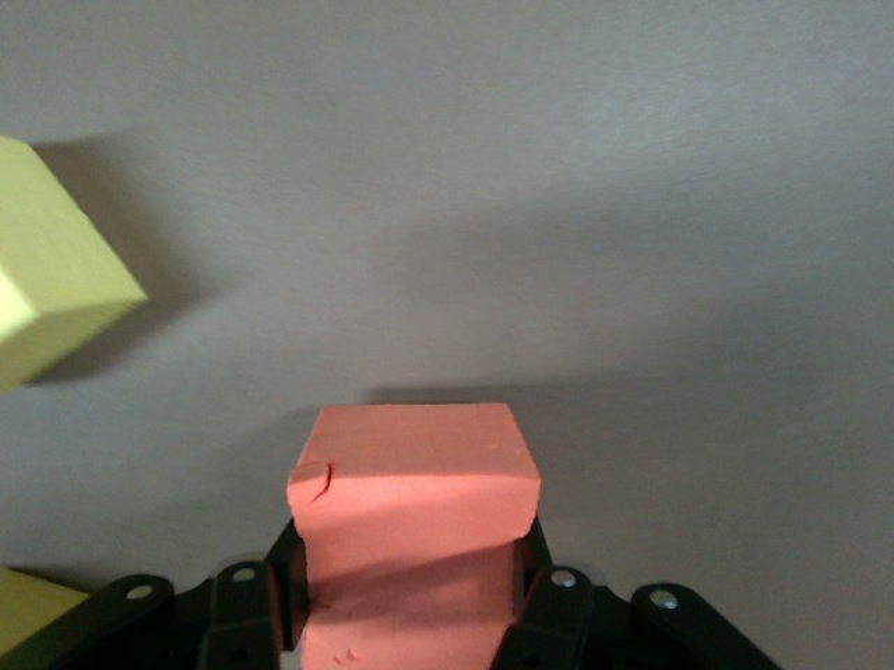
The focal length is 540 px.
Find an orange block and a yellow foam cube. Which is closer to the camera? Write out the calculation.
Orange block: pixel (414, 496), depth ≈ 13.0 cm
Yellow foam cube: pixel (66, 285), depth ≈ 15.7 cm
Comparison: 13.0 < 15.7
Closer to the camera: orange block
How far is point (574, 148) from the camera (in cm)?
19.7
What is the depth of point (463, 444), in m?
0.15
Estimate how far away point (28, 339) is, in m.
0.15
